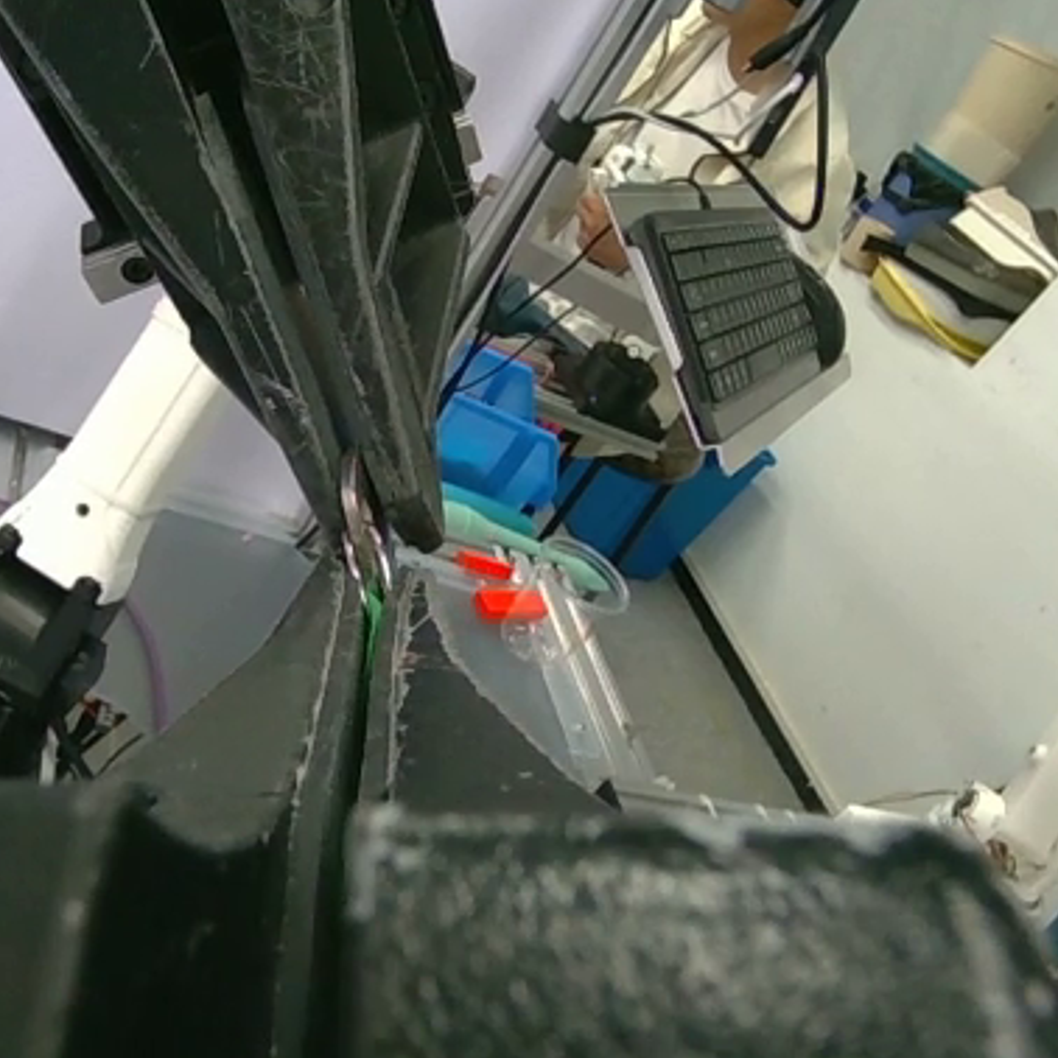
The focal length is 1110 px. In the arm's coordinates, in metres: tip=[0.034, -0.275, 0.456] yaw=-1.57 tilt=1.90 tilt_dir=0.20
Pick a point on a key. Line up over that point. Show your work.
Key: at (368, 603)
Where the gripper would land: below the image
Error right in the image ~ -0.005 m
Error up in the image ~ -0.019 m, after correcting for the viewing angle (in raw pixels, the point is above the landing spot)
Image right, in the arm's axes = (cos(yaw), sin(yaw)) = (cos(-1.57), sin(-1.57)) = (0.001, -1.000)
Image up, in the arm's axes = (-sin(yaw), cos(yaw)) = (1.000, 0.001)
Move = error right * image right + error up * image up = -0.005 * (0.001, -1.000) + (-0.019) * (1.000, 0.001) = (-0.019, 0.005) m
New position = tip + move = (0.034, -0.275) + (-0.019, 0.005) = (0.015, -0.270) m
Length of the move = sqrt((-0.019)**2 + 0.005**2) = 0.01965 m
Already lined up (within 0.02 m)? 0.01965 < 0.02, so yes
